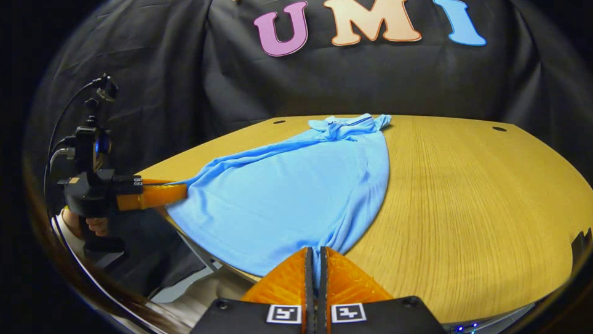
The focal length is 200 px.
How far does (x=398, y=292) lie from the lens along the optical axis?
97 mm

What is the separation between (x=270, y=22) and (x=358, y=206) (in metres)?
0.940

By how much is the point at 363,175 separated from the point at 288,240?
144mm

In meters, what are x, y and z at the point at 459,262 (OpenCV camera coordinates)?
(0.128, 0.089, 0.097)

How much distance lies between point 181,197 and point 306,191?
0.644ft

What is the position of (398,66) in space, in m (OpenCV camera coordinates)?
(0.368, -0.427, 0.569)

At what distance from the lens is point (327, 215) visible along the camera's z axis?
0.201 meters

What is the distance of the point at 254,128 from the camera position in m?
0.748

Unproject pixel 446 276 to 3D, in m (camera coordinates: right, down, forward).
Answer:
(0.110, 0.096, 0.091)

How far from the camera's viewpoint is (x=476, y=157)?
0.804 feet

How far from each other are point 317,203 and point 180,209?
196mm

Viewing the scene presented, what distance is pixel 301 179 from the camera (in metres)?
0.285

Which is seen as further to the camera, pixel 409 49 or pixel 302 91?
pixel 302 91

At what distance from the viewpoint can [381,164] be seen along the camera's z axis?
0.277 metres

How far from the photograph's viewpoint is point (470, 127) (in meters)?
0.411

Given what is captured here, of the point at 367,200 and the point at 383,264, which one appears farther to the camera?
the point at 367,200

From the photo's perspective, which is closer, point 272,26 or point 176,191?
point 176,191

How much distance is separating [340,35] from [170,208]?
82.4 centimetres

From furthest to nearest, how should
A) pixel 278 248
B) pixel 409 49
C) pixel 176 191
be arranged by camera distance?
pixel 409 49
pixel 176 191
pixel 278 248

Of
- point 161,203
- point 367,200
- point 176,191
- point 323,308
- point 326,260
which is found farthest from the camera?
point 176,191

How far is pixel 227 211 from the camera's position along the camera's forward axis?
0.234 m

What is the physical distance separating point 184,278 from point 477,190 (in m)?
1.242

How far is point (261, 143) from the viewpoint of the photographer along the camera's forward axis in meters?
0.511
